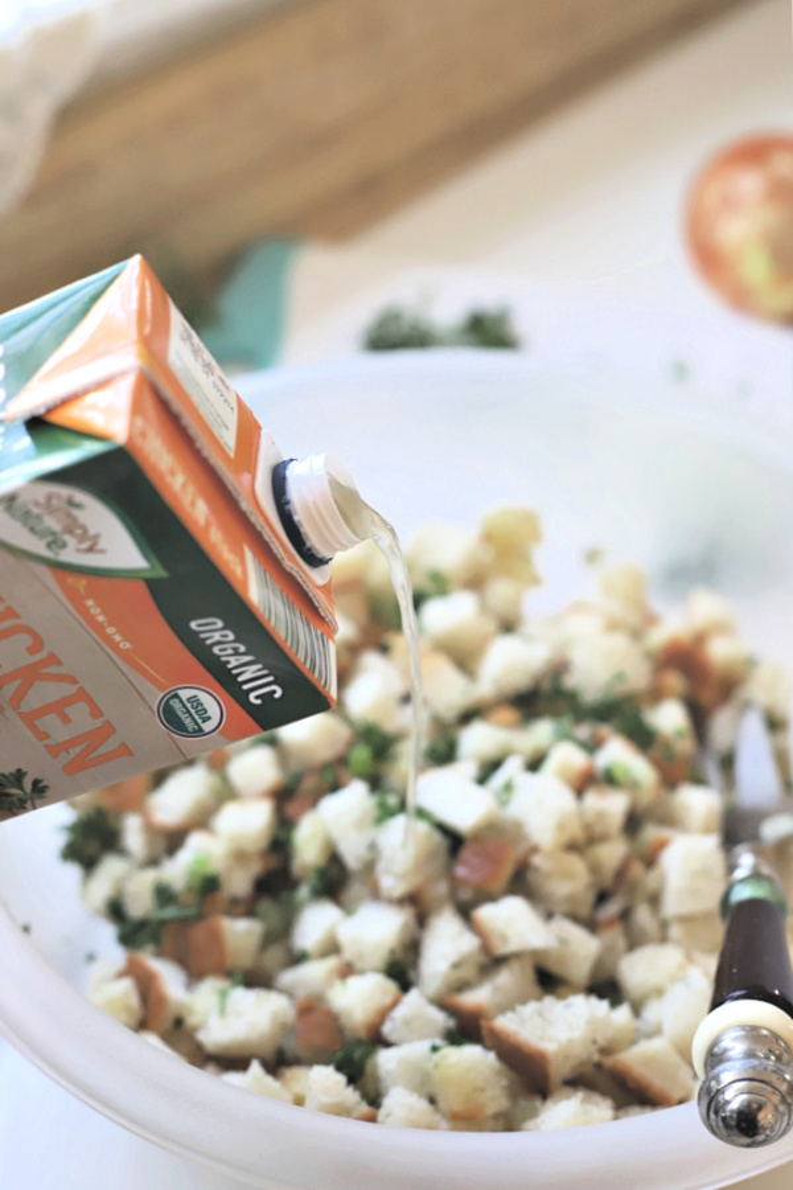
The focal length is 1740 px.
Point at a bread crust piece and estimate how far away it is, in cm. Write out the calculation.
Pixel: (653, 1072)
Edge pixels: (604, 1058), (693, 1090)
Span in the image = sqrt((693 - 604)**2 + (1090 - 1058)**2) = 95 px
Actual span ~ 2.4 cm
Depth = focal length * actual span / span in the image = 1740 * 2.4 / 95 = 44.0 cm
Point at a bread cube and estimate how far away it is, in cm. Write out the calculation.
Pixel: (553, 1038)
Edge pixels: (492, 1049), (623, 1022)
Span in the image = sqrt((623 - 492)**2 + (1049 - 1022)**2) = 134 px
Actual span ~ 3.5 cm
Depth = focal length * actual span / span in the image = 1740 * 3.5 / 134 = 45.4 cm
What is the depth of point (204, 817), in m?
0.526
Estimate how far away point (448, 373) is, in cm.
59.5
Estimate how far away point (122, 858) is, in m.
0.516
